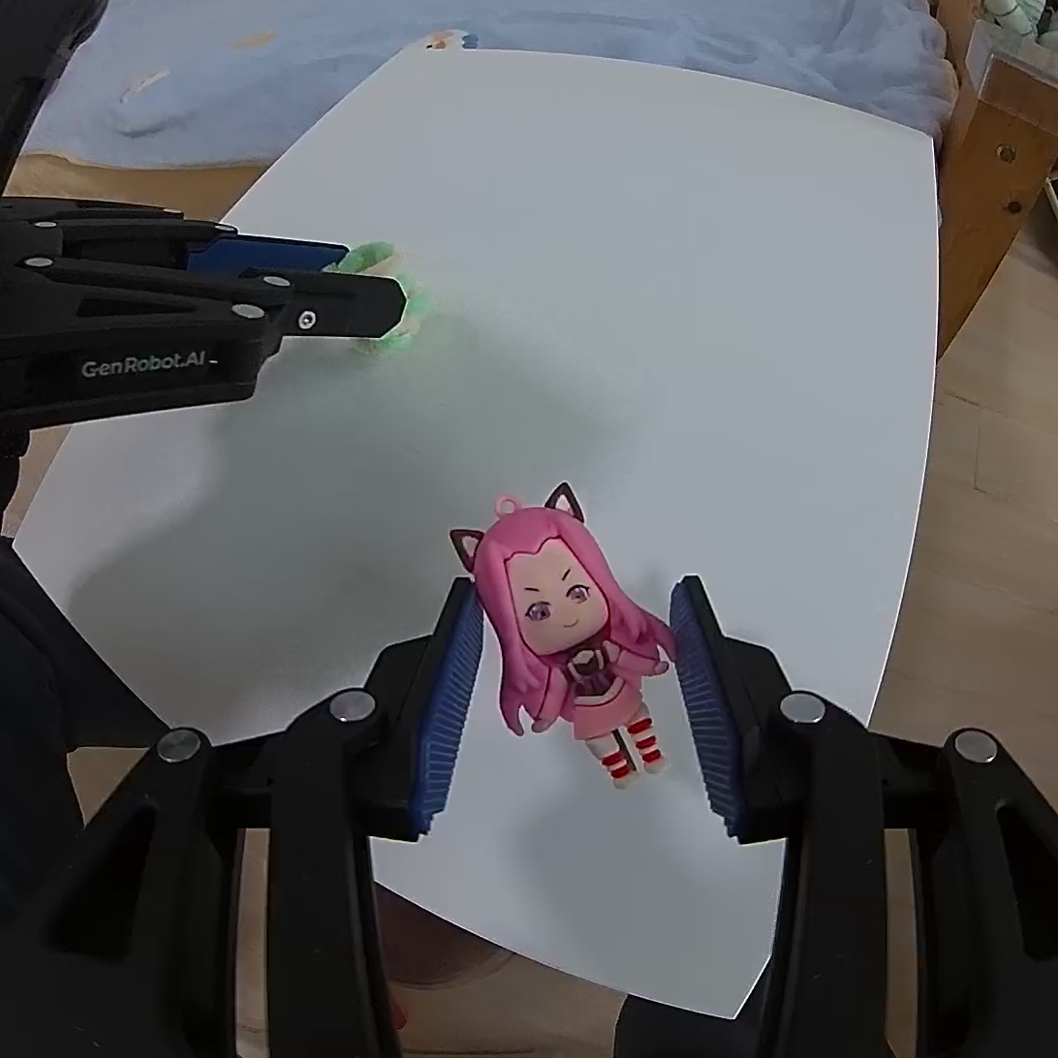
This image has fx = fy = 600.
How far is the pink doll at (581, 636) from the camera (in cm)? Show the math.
Actual size ≈ 3.1 cm
Edge pixels: (503, 659), (655, 616)
Size in pixels = sqrt((655 - 503)^2 + (659 - 616)^2) = 158 px
Distance from the camera = focal length * actual size / size in pixels = 600 * 3.1 / 158 = 11.8 cm
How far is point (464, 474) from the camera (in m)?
0.18
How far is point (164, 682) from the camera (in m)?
0.16
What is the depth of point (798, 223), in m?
0.22
